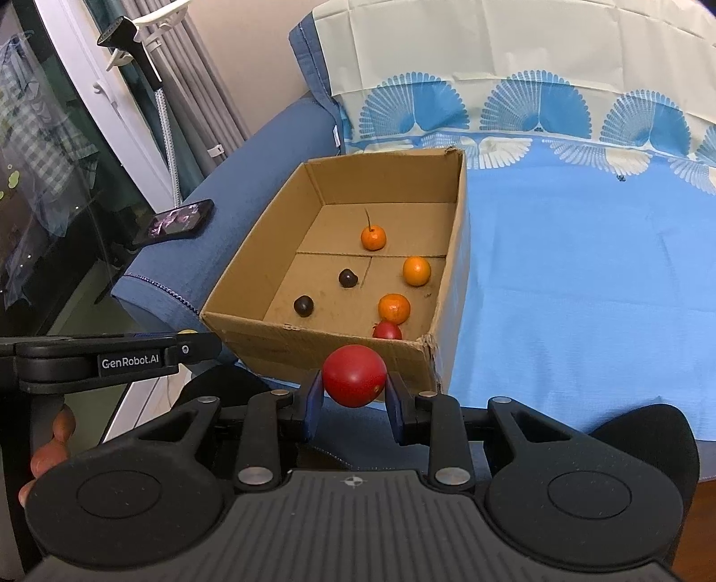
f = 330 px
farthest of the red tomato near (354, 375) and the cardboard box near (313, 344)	The cardboard box.
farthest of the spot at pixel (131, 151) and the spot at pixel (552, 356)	The spot at pixel (131, 151).
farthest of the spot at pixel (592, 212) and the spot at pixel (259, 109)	The spot at pixel (259, 109).
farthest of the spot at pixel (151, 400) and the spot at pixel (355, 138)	The spot at pixel (151, 400).
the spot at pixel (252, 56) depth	856 mm.
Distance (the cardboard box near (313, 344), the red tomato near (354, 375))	213 mm.
